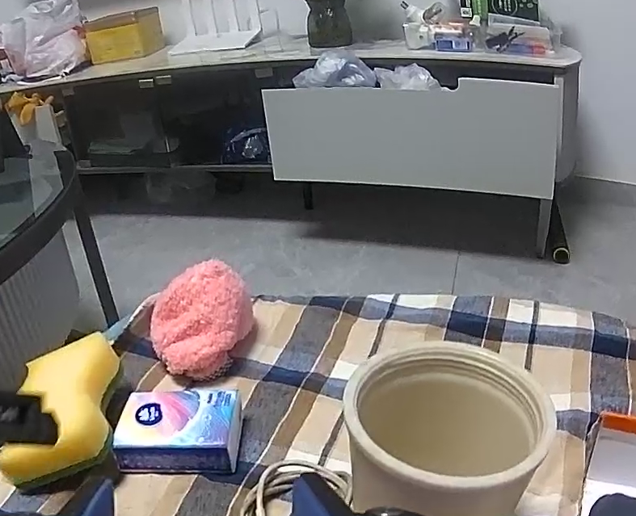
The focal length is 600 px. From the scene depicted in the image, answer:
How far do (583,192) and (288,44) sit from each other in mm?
901

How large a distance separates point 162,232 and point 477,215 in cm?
83.1

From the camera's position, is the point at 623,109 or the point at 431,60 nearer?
the point at 431,60

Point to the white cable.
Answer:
(279, 508)

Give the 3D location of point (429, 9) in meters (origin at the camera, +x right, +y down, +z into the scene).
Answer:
(0.270, -0.565, 1.272)

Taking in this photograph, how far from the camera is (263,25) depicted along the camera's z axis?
158.5cm

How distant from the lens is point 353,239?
1.464 m

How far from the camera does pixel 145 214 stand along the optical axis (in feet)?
5.497

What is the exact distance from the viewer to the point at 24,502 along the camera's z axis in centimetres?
31.5

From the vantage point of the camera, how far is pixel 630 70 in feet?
4.572

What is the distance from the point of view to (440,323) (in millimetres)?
456

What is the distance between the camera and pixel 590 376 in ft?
1.282

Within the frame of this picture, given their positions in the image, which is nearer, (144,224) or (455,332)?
(455,332)

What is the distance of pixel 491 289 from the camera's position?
4.071 ft

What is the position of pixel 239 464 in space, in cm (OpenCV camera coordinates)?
(-4.5, 12.4, 34.4)

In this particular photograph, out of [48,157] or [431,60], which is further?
[431,60]

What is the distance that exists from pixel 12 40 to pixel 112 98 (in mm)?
342

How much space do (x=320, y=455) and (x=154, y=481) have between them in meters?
0.102
